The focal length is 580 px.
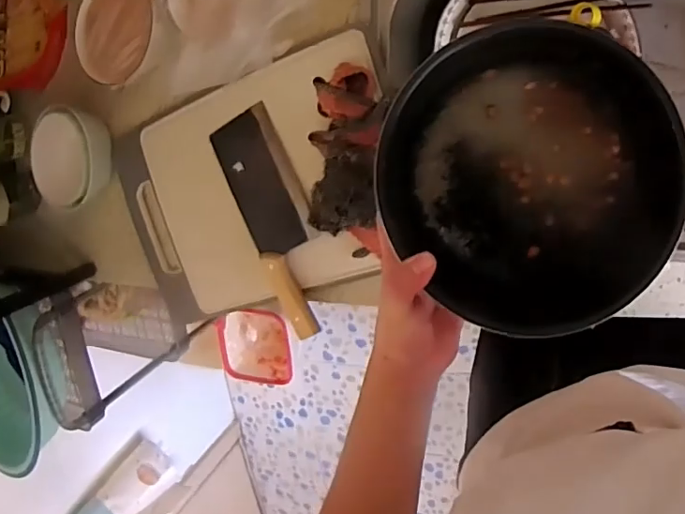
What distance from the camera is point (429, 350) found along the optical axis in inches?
18.20

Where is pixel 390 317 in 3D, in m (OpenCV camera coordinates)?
(0.036, 0.046, 0.436)

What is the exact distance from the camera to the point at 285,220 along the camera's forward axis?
0.719m

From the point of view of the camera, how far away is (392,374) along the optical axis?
45.7 centimetres

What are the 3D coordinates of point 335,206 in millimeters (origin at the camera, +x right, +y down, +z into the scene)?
(-8, -55, 633)

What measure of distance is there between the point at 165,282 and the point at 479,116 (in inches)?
21.16

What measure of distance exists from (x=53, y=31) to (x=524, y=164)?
2.612 feet

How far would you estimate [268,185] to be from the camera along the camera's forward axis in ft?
2.349

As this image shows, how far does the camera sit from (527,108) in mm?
484

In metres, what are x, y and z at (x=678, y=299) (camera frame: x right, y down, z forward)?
(0.378, 0.052, 0.579)

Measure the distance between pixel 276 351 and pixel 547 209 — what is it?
4.171 feet

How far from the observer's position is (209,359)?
5.252 ft

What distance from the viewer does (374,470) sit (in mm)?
458

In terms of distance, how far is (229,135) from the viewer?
0.728 meters

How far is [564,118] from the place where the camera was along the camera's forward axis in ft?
1.550
